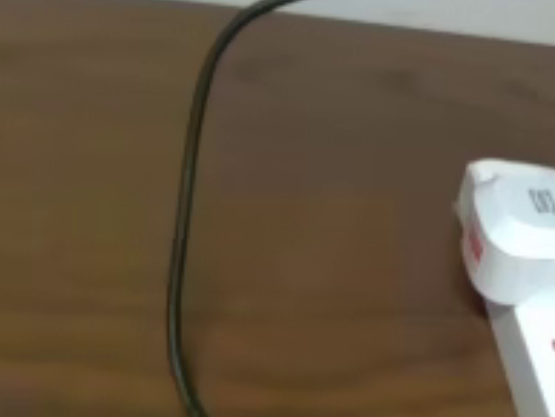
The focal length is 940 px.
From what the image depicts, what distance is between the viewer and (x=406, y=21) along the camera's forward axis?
1.995 feet

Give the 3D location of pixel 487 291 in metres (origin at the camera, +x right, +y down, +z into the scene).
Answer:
(0.080, 0.031, 0.350)

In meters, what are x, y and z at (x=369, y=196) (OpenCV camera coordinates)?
(0.044, -0.006, 0.433)

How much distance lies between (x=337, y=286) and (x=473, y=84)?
0.214 meters

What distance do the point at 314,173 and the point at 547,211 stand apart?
134 mm

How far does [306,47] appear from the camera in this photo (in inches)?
22.13

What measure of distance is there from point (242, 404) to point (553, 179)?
0.484ft

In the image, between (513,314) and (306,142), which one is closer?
(513,314)

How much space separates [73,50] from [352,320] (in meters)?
0.254

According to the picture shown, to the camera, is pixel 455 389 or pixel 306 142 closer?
pixel 455 389

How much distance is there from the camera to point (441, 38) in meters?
0.595

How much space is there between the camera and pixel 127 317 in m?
0.355

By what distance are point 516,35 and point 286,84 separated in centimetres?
18.6

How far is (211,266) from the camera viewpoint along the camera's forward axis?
1.261 ft

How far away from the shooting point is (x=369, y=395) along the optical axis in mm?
330

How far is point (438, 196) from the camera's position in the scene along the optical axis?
17.22 inches

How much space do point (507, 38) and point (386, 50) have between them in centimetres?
9.9

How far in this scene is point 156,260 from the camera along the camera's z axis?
38.5cm

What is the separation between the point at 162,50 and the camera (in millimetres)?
540

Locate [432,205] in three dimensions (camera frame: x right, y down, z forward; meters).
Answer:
(0.074, -0.002, 0.432)
